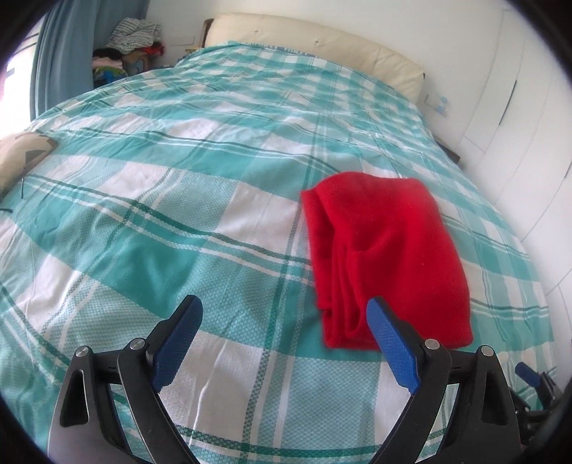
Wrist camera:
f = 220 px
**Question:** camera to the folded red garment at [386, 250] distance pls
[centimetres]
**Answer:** 18.6cm

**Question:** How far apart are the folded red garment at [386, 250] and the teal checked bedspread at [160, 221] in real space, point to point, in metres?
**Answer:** 0.216m

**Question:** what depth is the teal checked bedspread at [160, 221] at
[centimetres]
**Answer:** 19.1cm

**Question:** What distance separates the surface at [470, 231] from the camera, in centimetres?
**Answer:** 32.2cm

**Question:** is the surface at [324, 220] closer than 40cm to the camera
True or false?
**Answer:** True

